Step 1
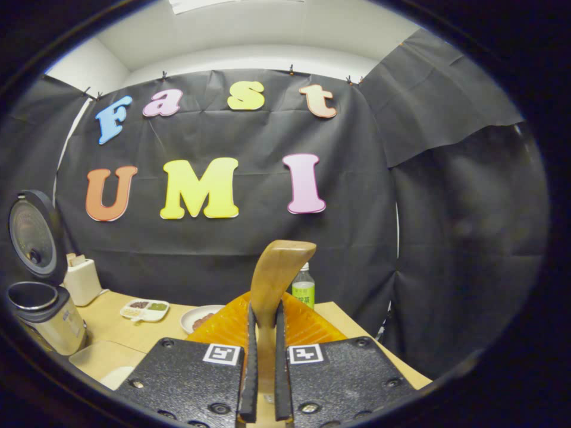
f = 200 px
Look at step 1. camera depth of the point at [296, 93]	34.9in
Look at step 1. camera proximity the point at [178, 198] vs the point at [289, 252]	the point at [289, 252]
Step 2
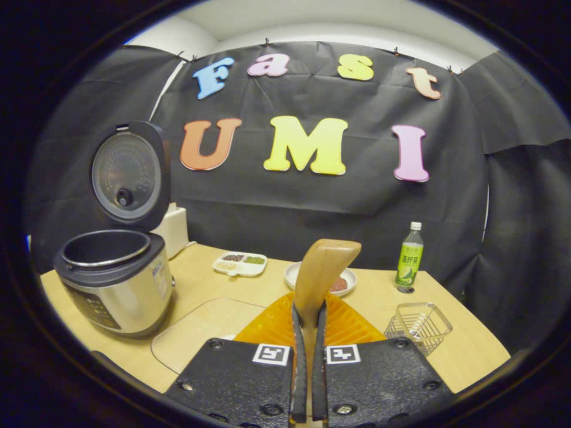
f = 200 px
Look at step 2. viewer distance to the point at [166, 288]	11.2in
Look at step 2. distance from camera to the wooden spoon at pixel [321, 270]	4.1in
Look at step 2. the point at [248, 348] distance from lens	2.4in
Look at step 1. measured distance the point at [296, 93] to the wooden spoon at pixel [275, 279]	44.7in
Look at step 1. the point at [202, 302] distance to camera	27.4in
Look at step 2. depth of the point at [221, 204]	33.4in
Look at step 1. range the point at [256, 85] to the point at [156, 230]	40.3in
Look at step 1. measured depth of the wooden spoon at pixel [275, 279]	4.2in
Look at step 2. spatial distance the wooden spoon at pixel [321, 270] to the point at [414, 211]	30.5in
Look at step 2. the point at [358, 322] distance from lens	3.4in
